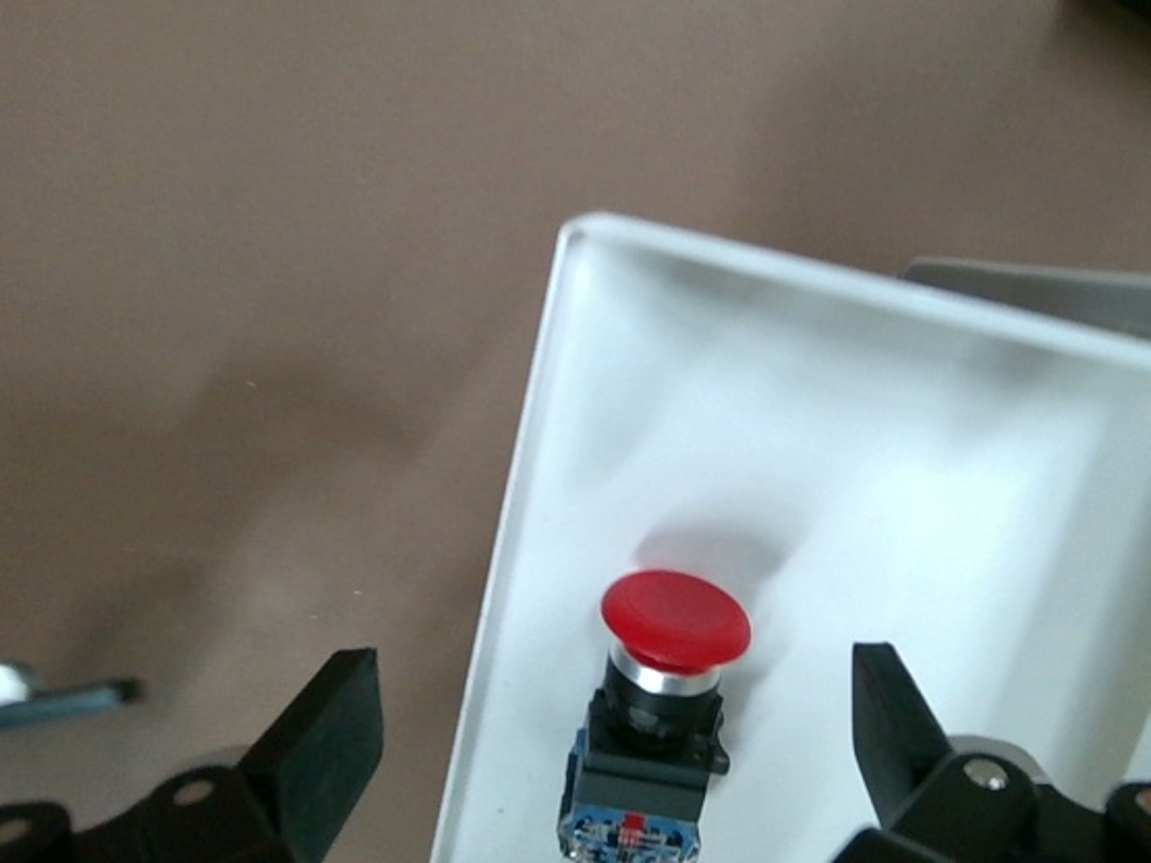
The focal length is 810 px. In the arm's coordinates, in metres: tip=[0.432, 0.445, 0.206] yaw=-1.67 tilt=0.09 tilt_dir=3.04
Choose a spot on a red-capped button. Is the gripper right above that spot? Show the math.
Red-capped button: at (675, 623)
Where the gripper would land: (625, 552)
Gap right in the picture: about 0.013 m
Gap up in the picture: about -0.008 m
Picture right, in the arm's axes = (cos(yaw), sin(yaw)) = (cos(-1.67), sin(-1.67)) = (-0.099, -0.995)
Picture up, in the arm's axes = (-sin(yaw), cos(yaw)) = (0.995, -0.099)
Move = gap right * picture right + gap up * picture up = 0.013 * (-0.099, -0.995) + (-0.008) * (0.995, -0.099) = (-0.009, -0.012) m
Target = tip + move = (0.432, 0.445) + (-0.009, -0.012) = (0.423, 0.433) m
Length of the move = sqrt((-0.009)^2 + (-0.012)^2) = 0.015 m
Lined up (within 0.02 m)? 0.015 < 0.02, so yes
